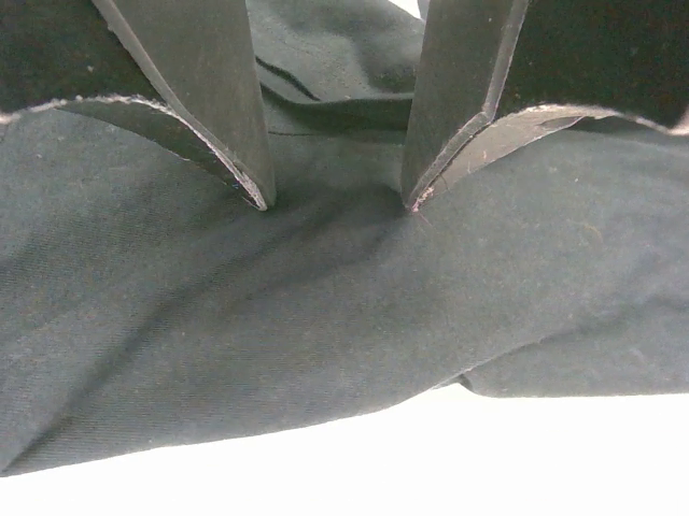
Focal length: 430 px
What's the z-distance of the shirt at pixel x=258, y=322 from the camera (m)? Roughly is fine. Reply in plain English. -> 0.13 m or so.
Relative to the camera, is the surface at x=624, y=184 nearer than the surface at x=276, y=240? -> No.
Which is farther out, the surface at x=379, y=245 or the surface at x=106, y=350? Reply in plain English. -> The surface at x=379, y=245 is further away.
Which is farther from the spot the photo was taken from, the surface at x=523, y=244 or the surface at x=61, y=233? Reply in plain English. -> That's the surface at x=523, y=244.
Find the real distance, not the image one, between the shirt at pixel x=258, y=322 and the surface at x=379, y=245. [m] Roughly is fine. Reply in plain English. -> I'd say 0.05 m.
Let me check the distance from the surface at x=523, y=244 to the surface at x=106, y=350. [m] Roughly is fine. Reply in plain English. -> Somewhere around 0.15 m.
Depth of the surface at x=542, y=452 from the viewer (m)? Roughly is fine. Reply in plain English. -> 0.14 m or so.
